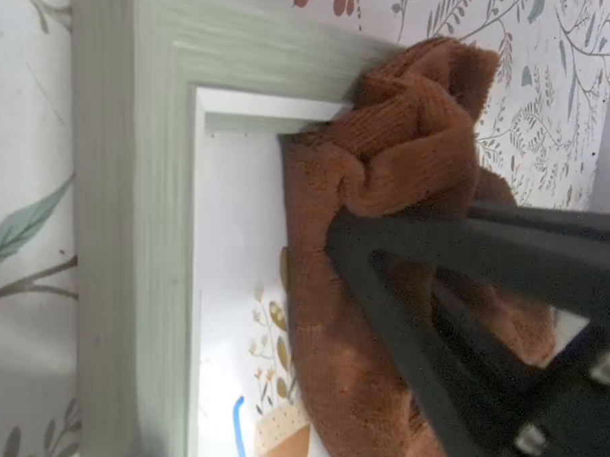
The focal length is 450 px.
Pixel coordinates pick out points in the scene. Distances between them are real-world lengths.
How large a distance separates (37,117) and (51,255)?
2.6 cm

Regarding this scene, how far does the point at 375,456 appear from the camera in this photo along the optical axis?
0.15 metres

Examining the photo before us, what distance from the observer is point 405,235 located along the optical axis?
132mm

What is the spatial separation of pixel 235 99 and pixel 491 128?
0.740 feet

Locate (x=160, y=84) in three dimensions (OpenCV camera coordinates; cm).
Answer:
(-2.7, -2.6, 8.3)

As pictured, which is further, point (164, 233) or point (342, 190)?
point (342, 190)

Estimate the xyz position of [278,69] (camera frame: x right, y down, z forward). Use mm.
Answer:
(-7, -35, 113)

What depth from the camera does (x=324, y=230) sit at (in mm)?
141

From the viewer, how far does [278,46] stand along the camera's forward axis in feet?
0.37

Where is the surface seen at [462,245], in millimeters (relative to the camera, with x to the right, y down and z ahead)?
(35, 4, 128)

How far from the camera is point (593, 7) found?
42.1 centimetres

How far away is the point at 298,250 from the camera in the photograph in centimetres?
14.3

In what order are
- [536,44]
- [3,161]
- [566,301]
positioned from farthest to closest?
1. [536,44]
2. [566,301]
3. [3,161]

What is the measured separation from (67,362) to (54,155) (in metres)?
0.04

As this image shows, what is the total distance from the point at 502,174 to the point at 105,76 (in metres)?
0.28

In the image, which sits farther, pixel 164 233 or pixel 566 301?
pixel 566 301

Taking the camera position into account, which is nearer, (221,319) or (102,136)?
(102,136)

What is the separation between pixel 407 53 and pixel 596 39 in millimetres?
359

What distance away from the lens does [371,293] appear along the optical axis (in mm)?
136

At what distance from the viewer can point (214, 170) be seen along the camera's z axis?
11.4 centimetres

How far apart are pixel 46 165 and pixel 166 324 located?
0.04 meters

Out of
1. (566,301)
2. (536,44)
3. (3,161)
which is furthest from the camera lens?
(536,44)

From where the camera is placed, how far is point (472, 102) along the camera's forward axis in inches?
6.47
